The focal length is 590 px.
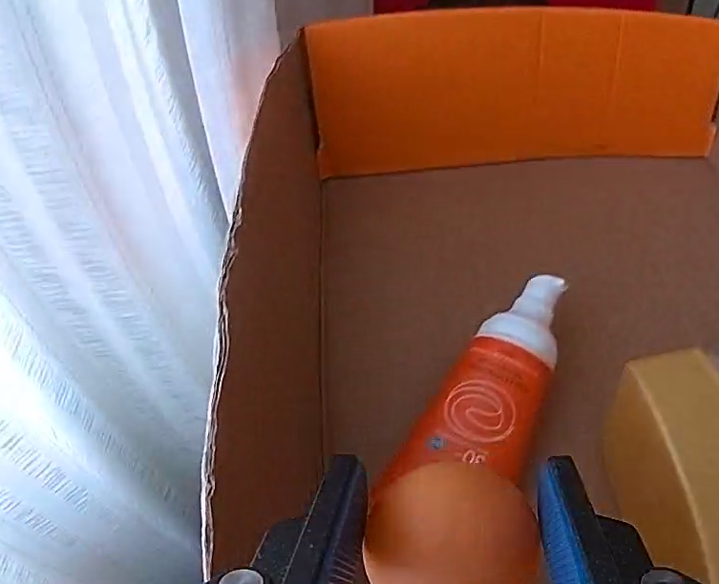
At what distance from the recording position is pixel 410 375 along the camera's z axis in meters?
0.24

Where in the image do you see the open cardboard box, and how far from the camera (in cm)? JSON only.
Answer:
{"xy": [513, 110], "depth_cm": 29.3}

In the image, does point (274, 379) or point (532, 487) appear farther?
point (532, 487)

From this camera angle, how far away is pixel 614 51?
0.875ft

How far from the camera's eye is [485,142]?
30.8cm

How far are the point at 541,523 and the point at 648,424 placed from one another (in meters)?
0.07

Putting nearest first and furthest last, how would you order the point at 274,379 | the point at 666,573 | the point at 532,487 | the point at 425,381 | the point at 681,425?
the point at 666,573 → the point at 681,425 → the point at 274,379 → the point at 532,487 → the point at 425,381

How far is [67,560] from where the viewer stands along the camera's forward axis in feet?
1.06

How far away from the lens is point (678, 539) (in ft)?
0.46

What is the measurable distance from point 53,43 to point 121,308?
151 mm

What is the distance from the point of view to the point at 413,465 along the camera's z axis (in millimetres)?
197

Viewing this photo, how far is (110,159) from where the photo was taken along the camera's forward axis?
9.25 inches

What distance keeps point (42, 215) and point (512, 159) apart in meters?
0.24

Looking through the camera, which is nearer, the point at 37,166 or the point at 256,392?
the point at 256,392

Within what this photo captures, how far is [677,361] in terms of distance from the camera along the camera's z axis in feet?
0.54

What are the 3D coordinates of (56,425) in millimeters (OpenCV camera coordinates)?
(-172, 71, 294)

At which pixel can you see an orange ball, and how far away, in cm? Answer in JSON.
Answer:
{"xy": [453, 551], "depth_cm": 10.1}

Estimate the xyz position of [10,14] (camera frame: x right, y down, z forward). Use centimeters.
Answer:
(-12.4, -9.6, 16.2)

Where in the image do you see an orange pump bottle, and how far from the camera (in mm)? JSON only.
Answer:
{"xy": [479, 406], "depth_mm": 200}

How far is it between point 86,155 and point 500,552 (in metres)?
0.21
